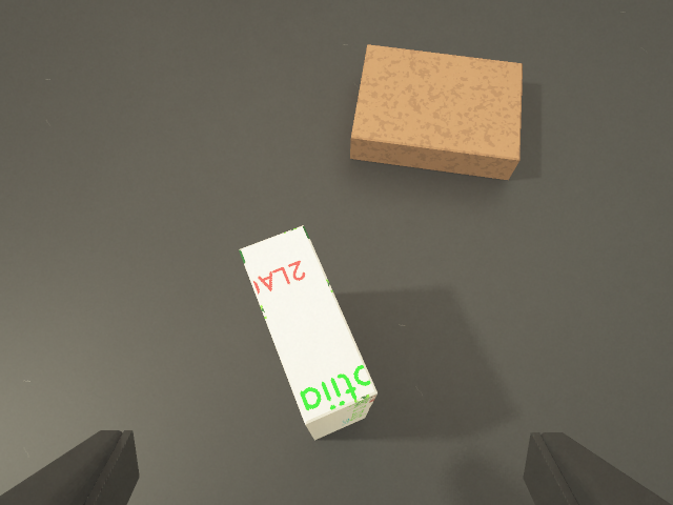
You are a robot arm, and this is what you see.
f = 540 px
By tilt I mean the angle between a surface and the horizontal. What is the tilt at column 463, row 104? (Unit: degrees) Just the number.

0

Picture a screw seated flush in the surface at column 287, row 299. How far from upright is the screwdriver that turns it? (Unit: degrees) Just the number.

0

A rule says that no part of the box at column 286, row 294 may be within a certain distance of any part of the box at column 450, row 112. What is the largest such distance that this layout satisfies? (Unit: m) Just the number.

0.083

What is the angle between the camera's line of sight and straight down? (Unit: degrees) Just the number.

23

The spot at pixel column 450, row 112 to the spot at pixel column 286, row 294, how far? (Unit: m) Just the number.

0.159

